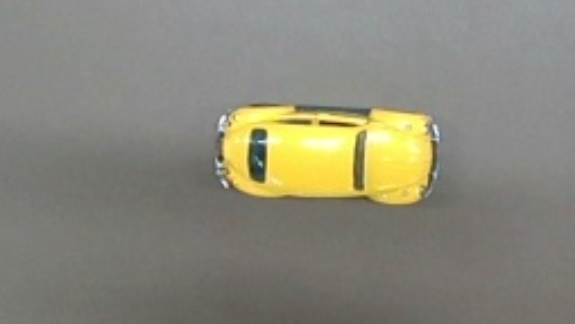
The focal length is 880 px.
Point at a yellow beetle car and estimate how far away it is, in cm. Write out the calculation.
Pixel: (275, 148)
Edge pixels: (218, 147), (438, 159)
Size in pixels = sqrt((438 - 218)^2 + (159 - 147)^2) = 220 px
Real size: about 10.7 cm
Distance = focal length * real size / size in pixels = 880 * 10.7 / 220 = 42.8 cm
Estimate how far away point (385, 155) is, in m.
0.42
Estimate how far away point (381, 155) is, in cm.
41.8
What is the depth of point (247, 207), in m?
0.45
